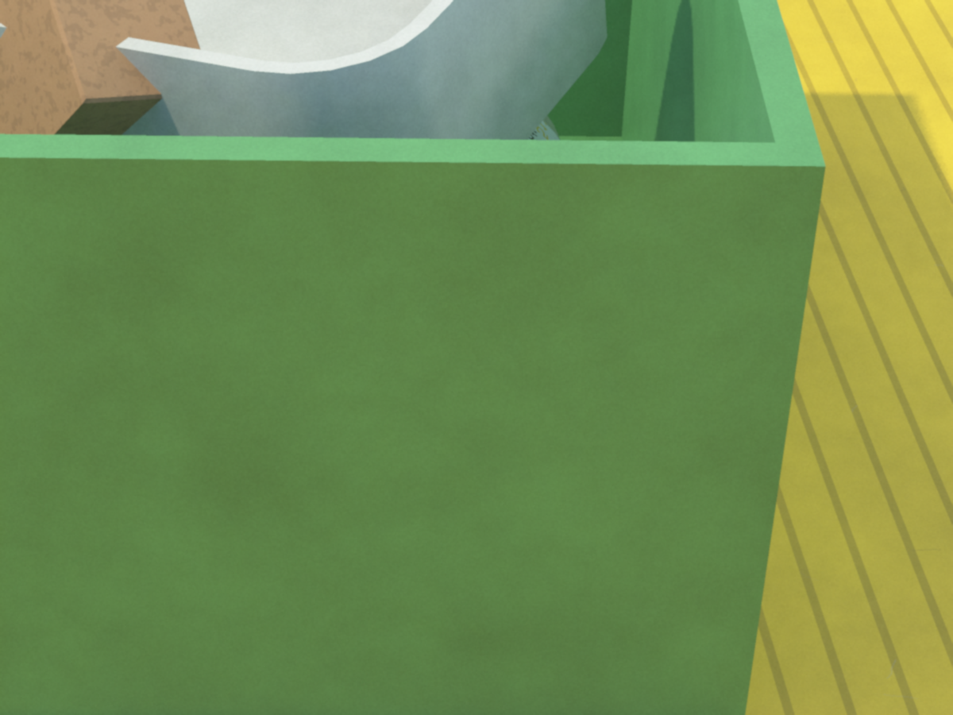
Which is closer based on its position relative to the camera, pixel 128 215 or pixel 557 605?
pixel 128 215

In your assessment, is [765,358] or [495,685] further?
[495,685]

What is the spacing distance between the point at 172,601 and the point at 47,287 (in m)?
0.097

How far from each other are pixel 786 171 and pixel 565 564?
0.395 ft

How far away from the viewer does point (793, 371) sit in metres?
0.489

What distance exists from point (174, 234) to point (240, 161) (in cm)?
2.4

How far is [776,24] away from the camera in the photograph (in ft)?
1.663

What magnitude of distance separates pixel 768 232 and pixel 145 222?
0.135 m

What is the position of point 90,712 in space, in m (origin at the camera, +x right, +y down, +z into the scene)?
(-0.099, 0.091, 0.550)

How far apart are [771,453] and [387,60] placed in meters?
0.128

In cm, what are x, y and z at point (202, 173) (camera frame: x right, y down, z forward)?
(-5.8, -3.9, 45.3)

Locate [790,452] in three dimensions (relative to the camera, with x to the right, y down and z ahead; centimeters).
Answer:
(9.5, 2.9, 64.8)

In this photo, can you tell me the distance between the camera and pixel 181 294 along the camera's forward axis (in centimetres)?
47.2

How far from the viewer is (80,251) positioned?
46.4 centimetres

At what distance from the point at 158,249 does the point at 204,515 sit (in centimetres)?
7.7

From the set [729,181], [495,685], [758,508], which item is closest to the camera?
[729,181]

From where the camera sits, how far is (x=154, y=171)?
17.82 inches

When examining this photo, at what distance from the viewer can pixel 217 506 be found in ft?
1.670

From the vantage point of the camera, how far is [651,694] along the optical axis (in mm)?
551

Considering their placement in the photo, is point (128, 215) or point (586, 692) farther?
point (586, 692)

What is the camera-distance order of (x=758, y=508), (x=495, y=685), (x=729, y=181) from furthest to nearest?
1. (x=495, y=685)
2. (x=758, y=508)
3. (x=729, y=181)

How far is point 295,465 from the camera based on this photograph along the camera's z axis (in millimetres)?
502

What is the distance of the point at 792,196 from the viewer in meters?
0.460
